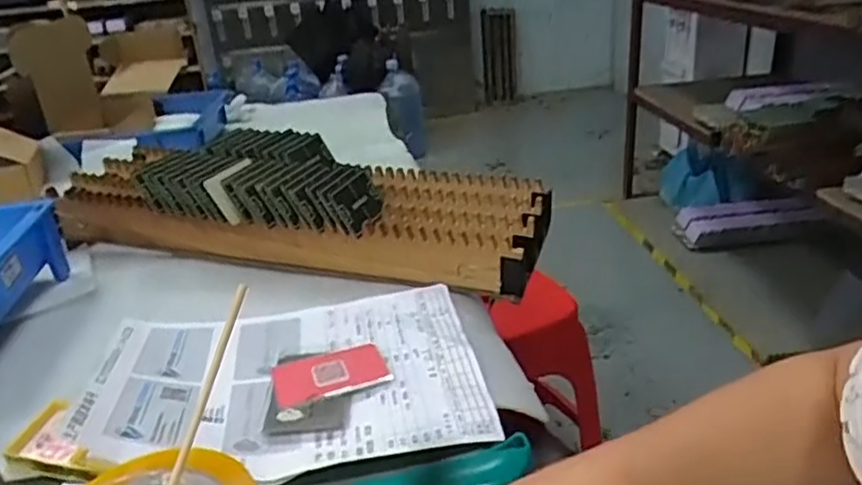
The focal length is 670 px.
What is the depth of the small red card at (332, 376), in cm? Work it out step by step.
Endpoints: (273, 392), (385, 358)
Real span ≈ 9.2 cm
Span in pixels = √((385 - 273)² + (392 - 358)²) = 117 px
Distance = focal length · real span / span in pixels = 670 · 9.2 / 117 = 52.7 cm
